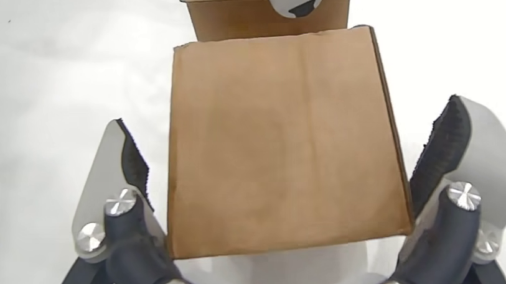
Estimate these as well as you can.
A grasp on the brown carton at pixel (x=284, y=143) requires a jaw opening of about 7.7 cm.
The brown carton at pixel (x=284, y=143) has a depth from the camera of 10.1 cm.
